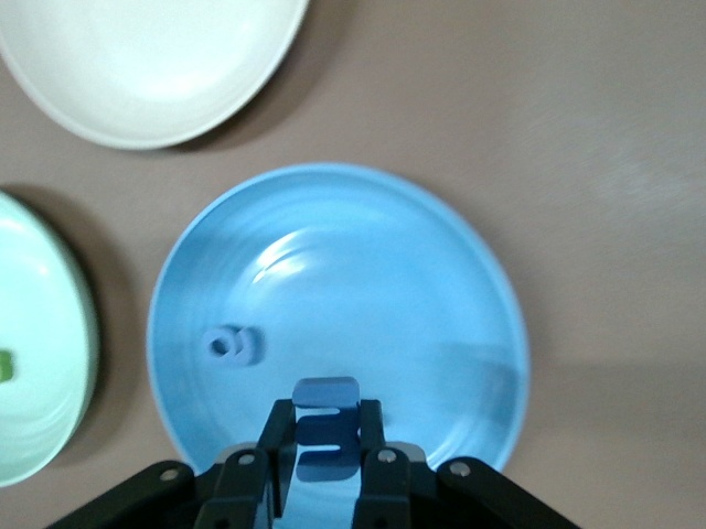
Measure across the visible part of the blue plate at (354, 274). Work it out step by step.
Real span ~ 20.0 cm
Edges: (150, 318), (520, 315)
Span in pixels = sqrt((520 - 150)**2 + (318 - 315)**2) = 370 px
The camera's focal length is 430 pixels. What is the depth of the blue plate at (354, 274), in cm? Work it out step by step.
Distance = focal length * real span / span in pixels = 430 * 20.0 / 370 = 23.2 cm
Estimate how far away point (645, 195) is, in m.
0.201
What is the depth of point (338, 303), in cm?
23.7
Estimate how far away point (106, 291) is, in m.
0.280
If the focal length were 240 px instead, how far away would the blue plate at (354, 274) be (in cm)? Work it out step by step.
Distance = focal length * real span / span in pixels = 240 * 20.0 / 370 = 13.0 cm
